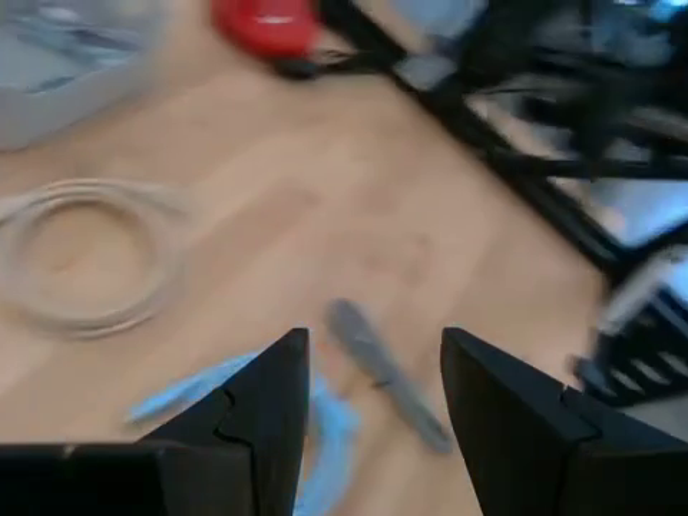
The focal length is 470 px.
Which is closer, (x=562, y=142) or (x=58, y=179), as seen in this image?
(x=562, y=142)

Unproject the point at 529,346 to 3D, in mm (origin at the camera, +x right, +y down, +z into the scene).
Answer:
(220, 105, 557)

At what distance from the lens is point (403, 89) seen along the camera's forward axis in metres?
0.704

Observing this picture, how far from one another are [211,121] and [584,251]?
1.848 feet

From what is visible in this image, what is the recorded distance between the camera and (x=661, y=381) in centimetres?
75.0

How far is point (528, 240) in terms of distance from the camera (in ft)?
2.171

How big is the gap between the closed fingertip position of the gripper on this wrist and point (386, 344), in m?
0.361

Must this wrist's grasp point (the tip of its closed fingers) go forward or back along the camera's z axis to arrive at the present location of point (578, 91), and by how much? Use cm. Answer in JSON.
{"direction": "forward", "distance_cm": 15.6}

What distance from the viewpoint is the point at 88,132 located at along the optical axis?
1.394 ft

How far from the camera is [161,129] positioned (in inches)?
18.34

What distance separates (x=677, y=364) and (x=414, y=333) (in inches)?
19.93

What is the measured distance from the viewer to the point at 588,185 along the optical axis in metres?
0.799

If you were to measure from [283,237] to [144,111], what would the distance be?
0.192 metres

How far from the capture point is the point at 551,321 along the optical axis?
597mm

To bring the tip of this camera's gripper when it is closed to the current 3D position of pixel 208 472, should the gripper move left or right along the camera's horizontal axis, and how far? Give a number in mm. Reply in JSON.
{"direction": "left", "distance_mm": 20}

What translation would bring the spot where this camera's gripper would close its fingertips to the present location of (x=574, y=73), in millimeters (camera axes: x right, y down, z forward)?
(124, -125, 158)

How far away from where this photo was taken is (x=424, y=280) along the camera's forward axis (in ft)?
1.740

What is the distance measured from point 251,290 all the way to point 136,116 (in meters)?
0.214

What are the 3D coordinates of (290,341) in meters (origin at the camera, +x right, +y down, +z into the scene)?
(-0.011, 0.018, 0.097)

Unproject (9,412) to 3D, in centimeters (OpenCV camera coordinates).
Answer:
(-22.2, 10.2, 29.8)

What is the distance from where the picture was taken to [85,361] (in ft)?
1.093

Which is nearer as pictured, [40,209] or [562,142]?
[562,142]

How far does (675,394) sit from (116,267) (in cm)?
83.2

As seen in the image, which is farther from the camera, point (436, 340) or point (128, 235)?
point (436, 340)

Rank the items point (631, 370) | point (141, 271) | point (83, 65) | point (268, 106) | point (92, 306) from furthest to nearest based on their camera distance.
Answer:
point (631, 370) → point (268, 106) → point (83, 65) → point (141, 271) → point (92, 306)

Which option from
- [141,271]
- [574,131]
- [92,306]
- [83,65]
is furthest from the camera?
[83,65]

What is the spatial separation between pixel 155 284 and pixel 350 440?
212 millimetres
